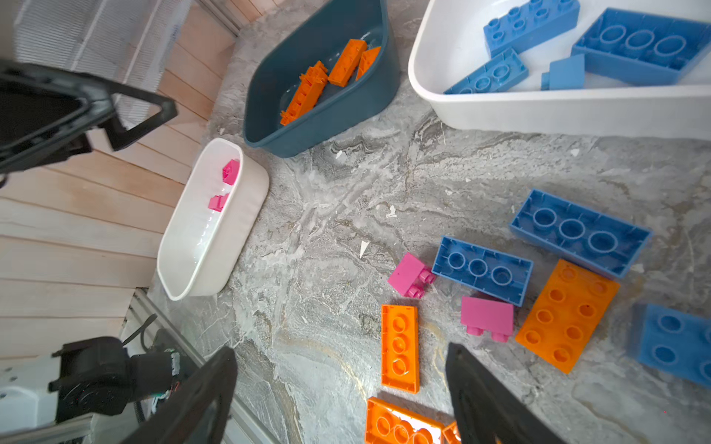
sideways alignment to the thick orange brick near (567, 315): 0.156 m right
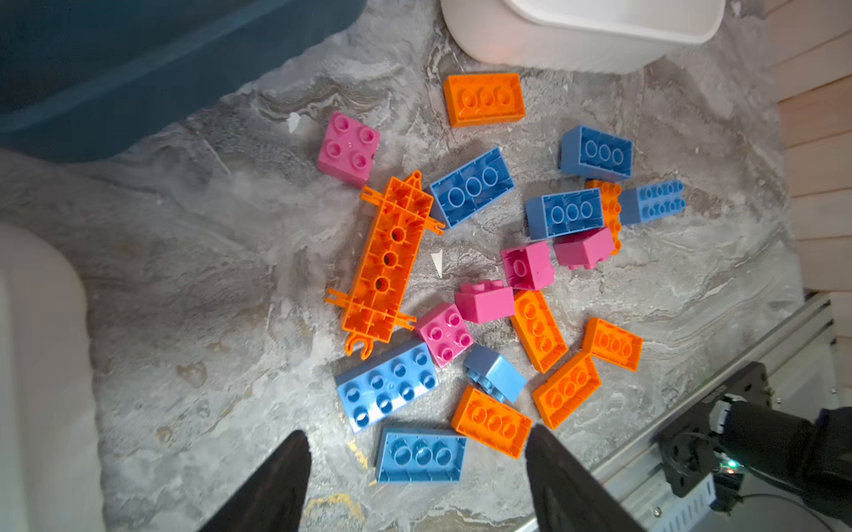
sideways alignment to the blue brick near (471, 186): 0.043 m right
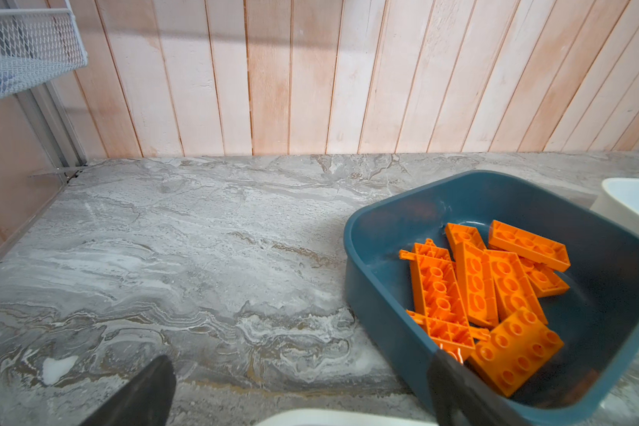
sideways alignment to the orange legos near (479, 284): 0.161 m right
